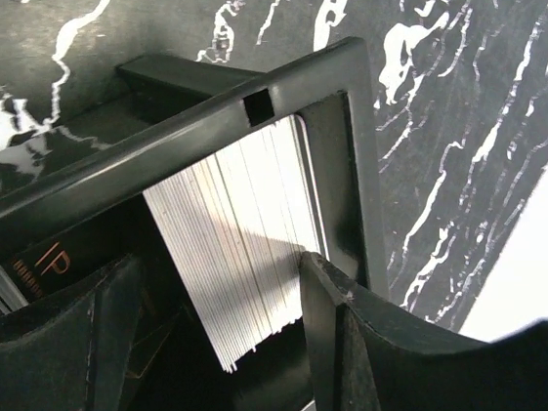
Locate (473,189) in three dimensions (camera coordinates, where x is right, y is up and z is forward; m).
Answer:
(0.146, 0.011, 0.324)

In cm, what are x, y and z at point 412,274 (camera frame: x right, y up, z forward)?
(10.0, -5.1, 31.7)

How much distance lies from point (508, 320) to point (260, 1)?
0.440 m

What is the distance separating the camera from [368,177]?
0.126m

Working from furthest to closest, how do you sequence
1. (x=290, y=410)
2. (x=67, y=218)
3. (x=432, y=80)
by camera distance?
(x=432, y=80)
(x=290, y=410)
(x=67, y=218)

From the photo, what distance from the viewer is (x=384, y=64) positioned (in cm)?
22.4

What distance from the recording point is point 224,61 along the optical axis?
0.169m

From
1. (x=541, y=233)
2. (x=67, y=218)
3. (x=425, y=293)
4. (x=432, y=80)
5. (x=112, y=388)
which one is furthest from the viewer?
(x=541, y=233)

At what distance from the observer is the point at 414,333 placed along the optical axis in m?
0.075

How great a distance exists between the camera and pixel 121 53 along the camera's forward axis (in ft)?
0.474

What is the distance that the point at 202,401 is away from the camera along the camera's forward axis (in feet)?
0.491

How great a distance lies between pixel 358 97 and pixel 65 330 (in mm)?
86

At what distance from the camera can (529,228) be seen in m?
0.410

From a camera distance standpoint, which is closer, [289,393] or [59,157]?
[59,157]

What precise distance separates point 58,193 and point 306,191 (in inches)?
3.07

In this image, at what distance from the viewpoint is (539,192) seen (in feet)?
1.304

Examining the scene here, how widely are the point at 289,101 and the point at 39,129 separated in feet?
0.302

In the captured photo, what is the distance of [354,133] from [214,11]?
0.084 metres

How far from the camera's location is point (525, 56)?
0.300 metres

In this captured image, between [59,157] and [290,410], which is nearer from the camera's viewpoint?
[59,157]

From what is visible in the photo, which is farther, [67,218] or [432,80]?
[432,80]

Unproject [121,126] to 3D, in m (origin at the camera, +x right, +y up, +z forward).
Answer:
(-0.045, 0.023, 0.122)
